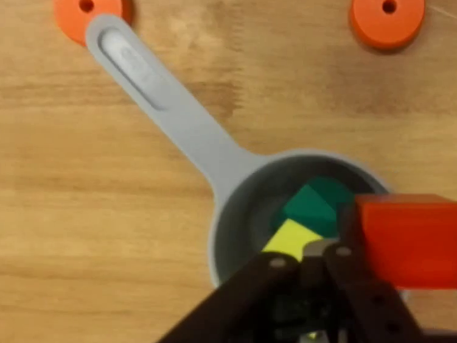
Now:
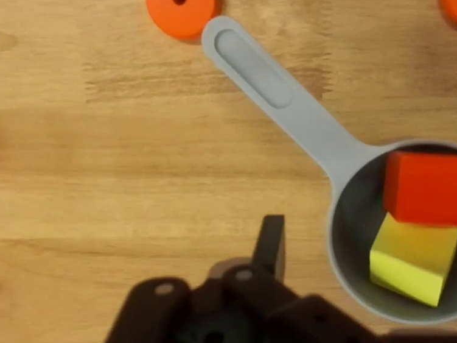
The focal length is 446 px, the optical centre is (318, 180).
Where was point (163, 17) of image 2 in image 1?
[70, 24]
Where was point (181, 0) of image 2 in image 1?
[88, 7]
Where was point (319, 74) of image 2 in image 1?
[229, 89]
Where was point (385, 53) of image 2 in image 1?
[297, 71]
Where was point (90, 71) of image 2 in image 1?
out of view
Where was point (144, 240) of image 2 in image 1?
[41, 258]
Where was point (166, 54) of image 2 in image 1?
[74, 63]
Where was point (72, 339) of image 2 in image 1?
out of view
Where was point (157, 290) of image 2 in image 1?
on the gripper
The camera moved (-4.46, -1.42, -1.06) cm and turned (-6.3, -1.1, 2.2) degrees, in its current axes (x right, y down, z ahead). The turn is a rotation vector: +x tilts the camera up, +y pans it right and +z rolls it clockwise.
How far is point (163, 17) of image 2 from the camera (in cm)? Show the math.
Match in image 1: (70, 24)
Lens distortion: small
Corrected for the turn = (70, 24) rotated by (6.3, 1.1, -2.2) degrees = (63, -21)
Parallax in x = 63 - 163 = -100 px
Pixels from centre = 63 - 318 = -255 px
Depth = (focal length × move right - pixels from centre × move ahead) / parallax = (446 × (-4.46) - (-255) × (-1.06)) / (-100) = (-1989.16 - 270.3) / (-100) = -2259.46 / (-100) = 22.6 cm
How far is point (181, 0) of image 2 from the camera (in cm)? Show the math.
Match in image 1: (88, 7)
Lens distortion: small
Corrected for the turn = (88, 7) rotated by (6.3, 1.1, -2.2) degrees = (80, -41)
Parallax in x = 80 - 181 = -101 px
Pixels from centre = 80 - 318 = -238 px
Depth = (focal length × move right - pixels from centre × move ahead) / parallax = (446 × (-4.46) - (-238) × (-1.06)) / (-101) = (-1989.16 - 252.28) / (-101) = -2241.44 / (-101) = 22.2 cm
